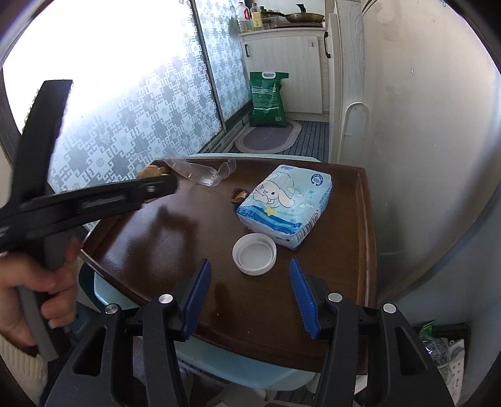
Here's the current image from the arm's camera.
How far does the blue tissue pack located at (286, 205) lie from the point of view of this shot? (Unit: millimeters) 149 mm
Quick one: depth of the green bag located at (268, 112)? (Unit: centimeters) 118.9 cm
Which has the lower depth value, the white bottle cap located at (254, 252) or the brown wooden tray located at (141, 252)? The white bottle cap
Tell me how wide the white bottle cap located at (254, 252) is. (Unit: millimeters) 31 mm
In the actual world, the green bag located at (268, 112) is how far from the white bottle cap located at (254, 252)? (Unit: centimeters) 127.4 cm
